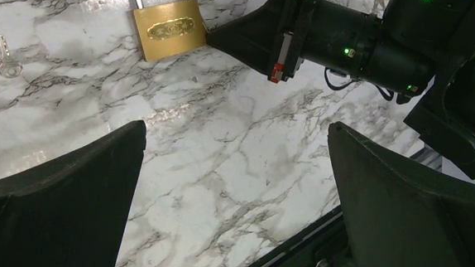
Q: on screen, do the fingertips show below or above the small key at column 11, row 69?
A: Below
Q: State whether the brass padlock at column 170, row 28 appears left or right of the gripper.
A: Left
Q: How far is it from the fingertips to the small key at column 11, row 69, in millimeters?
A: 220 millimeters
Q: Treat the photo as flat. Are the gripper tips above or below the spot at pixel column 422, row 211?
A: Above
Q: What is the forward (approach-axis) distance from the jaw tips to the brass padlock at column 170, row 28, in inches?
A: 6.4 inches
